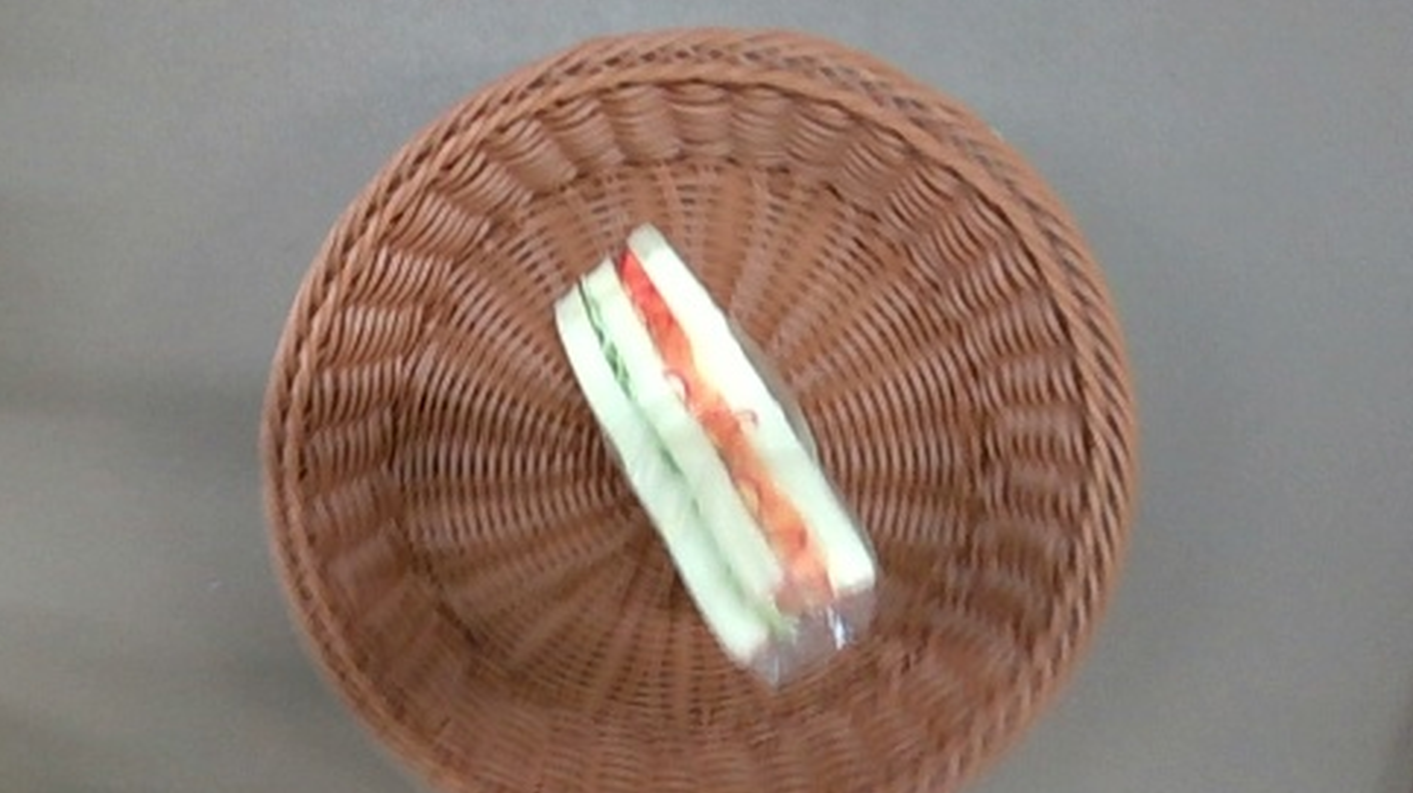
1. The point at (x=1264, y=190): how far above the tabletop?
0.0 cm
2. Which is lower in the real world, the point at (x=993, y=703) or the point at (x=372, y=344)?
the point at (x=372, y=344)
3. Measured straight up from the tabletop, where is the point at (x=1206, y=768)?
0.0 cm
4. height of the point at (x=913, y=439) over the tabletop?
1.7 cm
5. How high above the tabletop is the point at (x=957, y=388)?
1.6 cm
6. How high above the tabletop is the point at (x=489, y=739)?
3.5 cm
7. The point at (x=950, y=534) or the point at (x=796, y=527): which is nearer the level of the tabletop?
the point at (x=950, y=534)
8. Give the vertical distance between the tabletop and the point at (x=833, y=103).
5.5 cm
